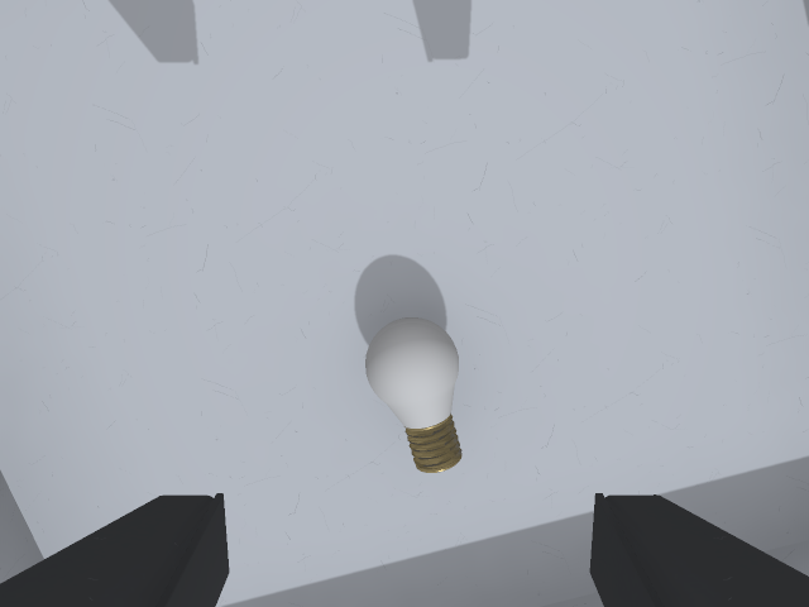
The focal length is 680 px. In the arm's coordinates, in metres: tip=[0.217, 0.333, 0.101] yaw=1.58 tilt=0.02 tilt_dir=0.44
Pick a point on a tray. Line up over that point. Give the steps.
Tray: at (368, 202)
Where the gripper would land: (406, 374)
Gap right in the image ≈ -0.009 m
Gap up in the image ≈ 0.035 m
Image right, in the arm's axes = (cos(yaw), sin(yaw)) = (cos(1.58), sin(1.58)) = (-0.009, 1.000)
Image up, in the arm's axes = (-sin(yaw), cos(yaw)) = (-1.000, -0.009)
Move = gap right × image right + gap up × image up = -0.009 × (-0.009, 1.000) + 0.035 × (-1.000, -0.009) = (-0.035, -0.009) m
New position = tip + move = (0.217, 0.333) + (-0.035, -0.009) = (0.182, 0.324) m
Distance to move = √((-0.035)² + (-0.009)²) = 0.036 m
Already lined up (within 0.02 m)? 0.036 ≥ 0.02, so no
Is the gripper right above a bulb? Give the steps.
Bulb: at (419, 387)
Where the gripper would land: (406, 374)
Gap right in the image ≈ 0.003 m
Gap up in the image ≈ -0.003 m
Image right, in the arm's axes = (cos(yaw), sin(yaw)) = (cos(1.58), sin(1.58)) = (-0.009, 1.000)
Image up, in the arm's axes = (-sin(yaw), cos(yaw)) = (-1.000, -0.009)
Move = gap right × image right + gap up × image up = 0.003 × (-0.009, 1.000) + (-0.003) × (-1.000, -0.009) = (0.003, 0.003) m
New position = tip + move = (0.217, 0.333) + (0.003, 0.003) = (0.220, 0.336) m
Distance to move = √(0.003² + 0.003²) = 0.004 m
Lined up (within 0.02 m)? 0.004 < 0.02, so yes
